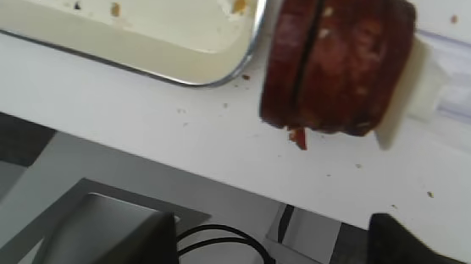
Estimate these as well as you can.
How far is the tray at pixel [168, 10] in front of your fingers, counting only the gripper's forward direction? Roughly 11 centimeters ahead of the tips.
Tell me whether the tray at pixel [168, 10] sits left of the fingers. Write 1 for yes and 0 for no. 1
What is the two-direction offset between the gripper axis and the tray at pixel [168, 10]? The gripper should go 5 centimeters left and 6 centimeters up.
